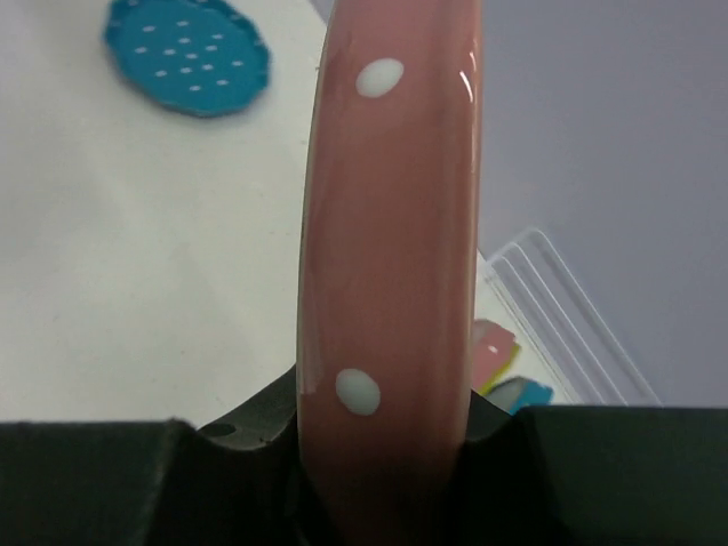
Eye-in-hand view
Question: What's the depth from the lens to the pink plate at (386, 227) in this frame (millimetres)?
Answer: Somewhere near 68mm.

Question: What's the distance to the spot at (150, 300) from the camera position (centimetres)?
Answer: It's roughly 46.3cm from the lens.

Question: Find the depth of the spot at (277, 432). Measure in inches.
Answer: It's 3.0in away.

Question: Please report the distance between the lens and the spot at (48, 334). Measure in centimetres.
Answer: That's 41.7cm.

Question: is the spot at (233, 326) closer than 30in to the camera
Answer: yep

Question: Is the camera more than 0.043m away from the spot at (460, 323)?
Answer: yep

